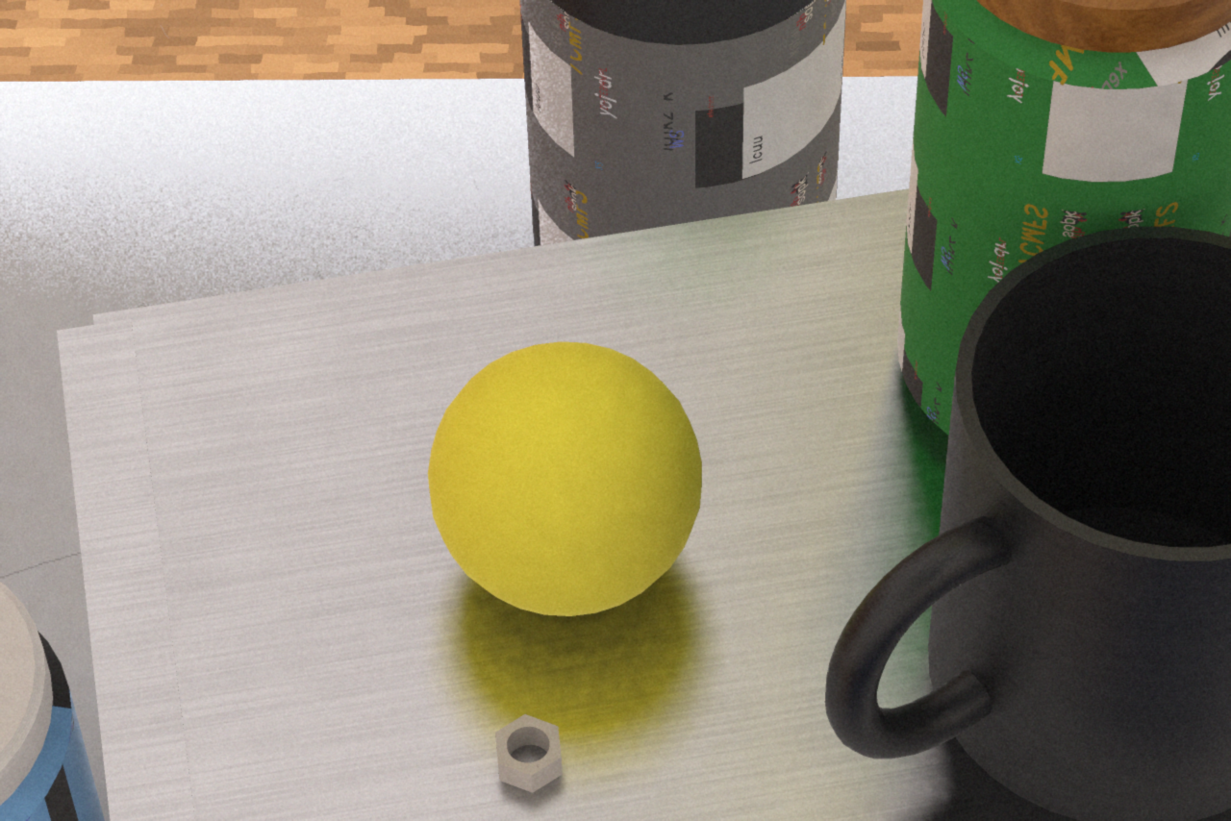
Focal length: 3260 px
> Does the gap between the lens and point [821, 650] exceed 0.4 meters?
yep
> Does the gap between the lens and the mug seen at [1048, 597] exceed 1.3 meters?
nope
> Does the gap between the lens and the ball seen at [565, 478] exceed 0.4 meters?
yep
> Does the gap between the lens and point [6, 655] exceed 0.9 meters?
nope
> Does the gap between the lens and the nut seen at [528, 735] exceed 0.3 meters?
yep
